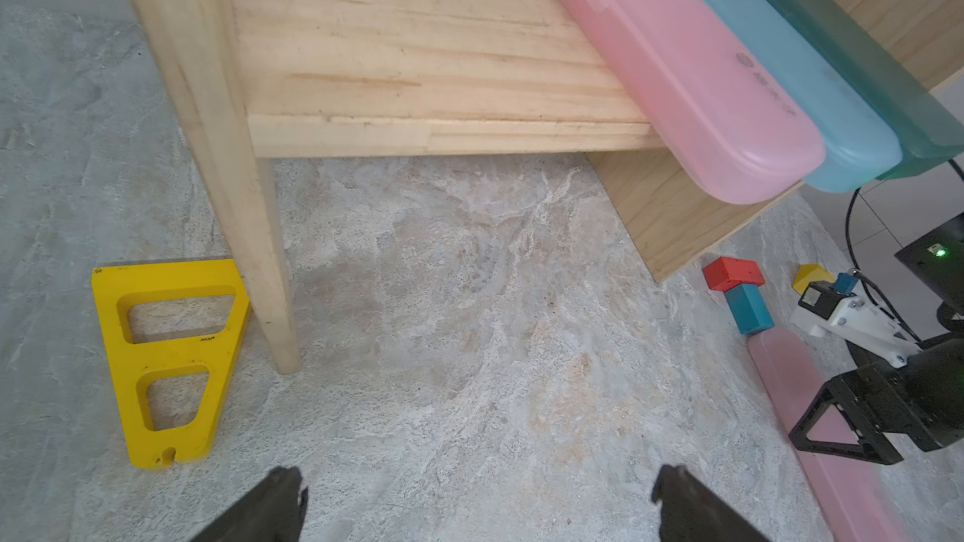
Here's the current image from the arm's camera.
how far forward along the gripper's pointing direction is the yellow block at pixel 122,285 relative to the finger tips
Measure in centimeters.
~15.5 cm
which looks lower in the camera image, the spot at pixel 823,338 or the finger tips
The finger tips
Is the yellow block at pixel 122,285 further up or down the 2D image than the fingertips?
Up
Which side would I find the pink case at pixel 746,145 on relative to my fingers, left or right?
Right
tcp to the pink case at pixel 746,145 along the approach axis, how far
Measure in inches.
~3.4 in
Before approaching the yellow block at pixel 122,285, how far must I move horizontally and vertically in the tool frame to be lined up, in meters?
Left: 0.236 m; down: 0.034 m
